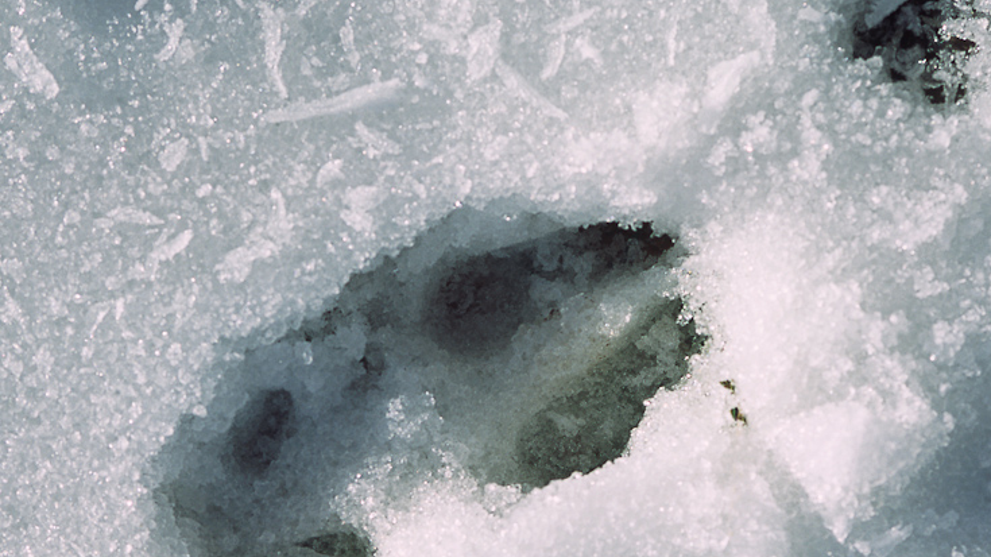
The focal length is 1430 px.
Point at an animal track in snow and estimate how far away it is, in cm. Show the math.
Pixel: (429, 390)
Opposite edges: (174, 519), (676, 256)
Span in the image = sqrt((676 - 174)^2 + (519 - 256)^2) = 567 px
Physical span ≈ 11.8 cm
Distance = focal length * physical span / span in the image = 1430 * 11.8 / 567 = 29.8 cm
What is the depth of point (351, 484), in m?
0.294
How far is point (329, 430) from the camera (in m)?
0.297
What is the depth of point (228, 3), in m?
0.282
